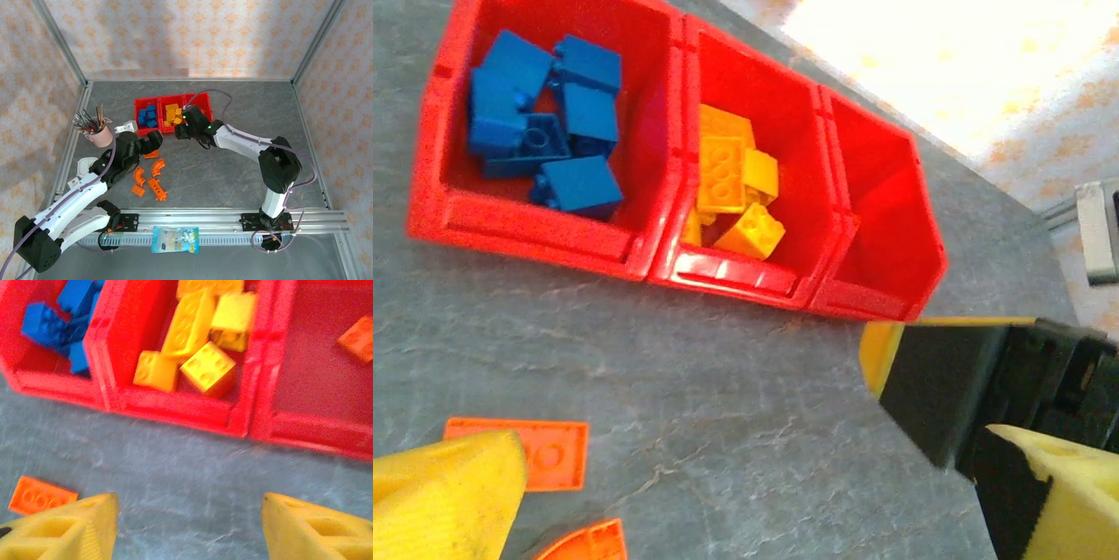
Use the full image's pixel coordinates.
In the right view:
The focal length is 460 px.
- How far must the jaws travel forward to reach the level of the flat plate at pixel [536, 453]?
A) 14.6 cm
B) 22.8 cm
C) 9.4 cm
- C
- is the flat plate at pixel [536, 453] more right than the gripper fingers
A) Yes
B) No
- B
